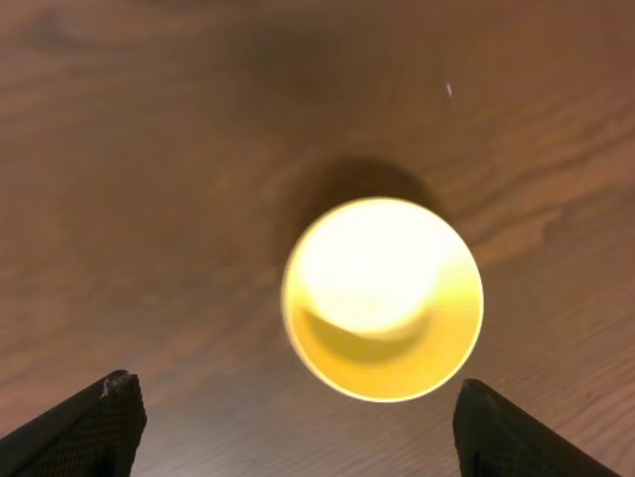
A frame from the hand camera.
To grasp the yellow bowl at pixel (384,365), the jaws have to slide right.
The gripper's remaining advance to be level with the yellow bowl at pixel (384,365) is 0.165 metres.
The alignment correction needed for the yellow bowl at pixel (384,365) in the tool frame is 0.059 metres right and 0.121 metres down.
